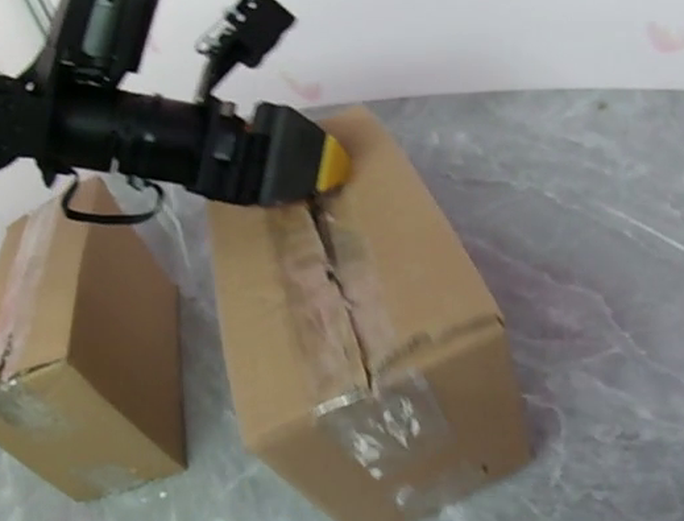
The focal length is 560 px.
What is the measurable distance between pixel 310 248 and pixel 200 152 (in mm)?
99

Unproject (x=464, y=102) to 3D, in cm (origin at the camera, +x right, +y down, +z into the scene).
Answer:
(14.7, -19.4, 65.2)

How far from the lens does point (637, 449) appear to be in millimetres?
315

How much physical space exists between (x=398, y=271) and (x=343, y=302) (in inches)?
1.26

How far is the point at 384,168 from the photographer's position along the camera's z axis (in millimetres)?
342

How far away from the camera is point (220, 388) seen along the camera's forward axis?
0.48 metres

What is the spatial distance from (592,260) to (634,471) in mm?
190

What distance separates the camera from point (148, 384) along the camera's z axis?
1.400ft

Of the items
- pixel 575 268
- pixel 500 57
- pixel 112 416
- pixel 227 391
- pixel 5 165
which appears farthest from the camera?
pixel 500 57

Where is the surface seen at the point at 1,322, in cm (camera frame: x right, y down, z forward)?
(-27.2, 4.6, 37.3)

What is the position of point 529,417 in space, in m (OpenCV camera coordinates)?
(0.129, 0.109, 0.362)

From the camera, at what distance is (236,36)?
34.9 centimetres

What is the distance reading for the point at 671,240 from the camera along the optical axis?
0.41m

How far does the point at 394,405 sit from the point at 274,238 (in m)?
0.13

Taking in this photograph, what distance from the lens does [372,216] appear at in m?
0.32

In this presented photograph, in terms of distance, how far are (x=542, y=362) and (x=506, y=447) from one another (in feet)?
0.32

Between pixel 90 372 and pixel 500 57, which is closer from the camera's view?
pixel 90 372

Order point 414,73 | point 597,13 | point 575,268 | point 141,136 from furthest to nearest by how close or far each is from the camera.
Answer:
point 414,73, point 597,13, point 575,268, point 141,136

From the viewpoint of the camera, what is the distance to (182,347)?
1.736 feet

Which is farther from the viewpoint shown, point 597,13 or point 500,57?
point 500,57

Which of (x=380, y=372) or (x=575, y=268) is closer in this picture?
(x=380, y=372)

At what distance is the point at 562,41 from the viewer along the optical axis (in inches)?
22.33

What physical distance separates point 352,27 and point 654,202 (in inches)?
16.29
